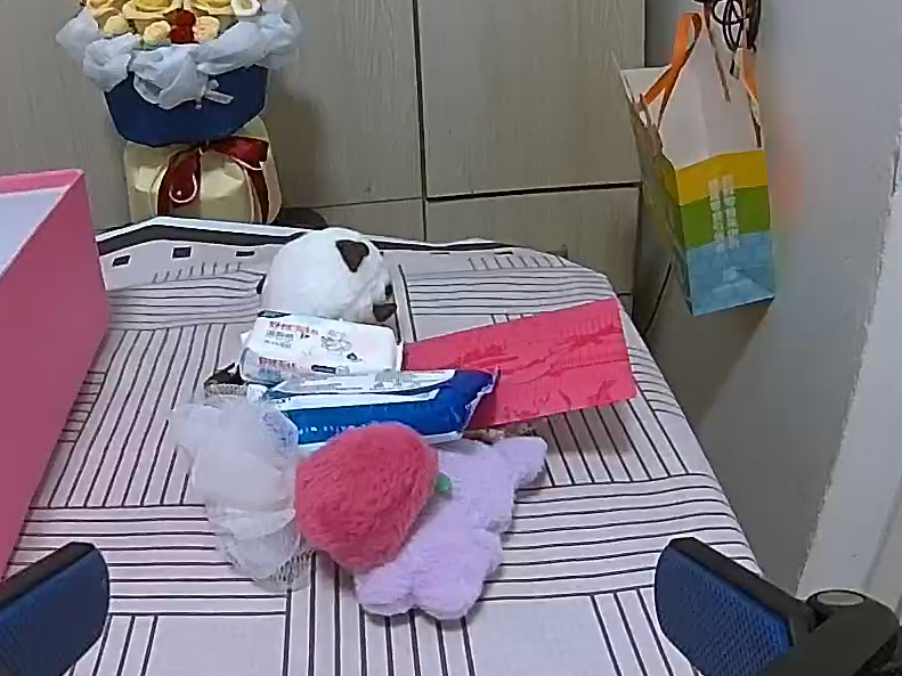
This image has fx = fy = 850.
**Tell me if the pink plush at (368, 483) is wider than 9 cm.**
Nope.

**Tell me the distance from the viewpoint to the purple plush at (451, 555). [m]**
0.33 m.

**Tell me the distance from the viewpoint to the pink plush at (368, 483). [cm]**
32 cm.

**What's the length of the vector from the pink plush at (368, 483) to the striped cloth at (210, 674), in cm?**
10 cm.

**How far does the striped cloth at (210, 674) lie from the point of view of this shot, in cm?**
31 cm.

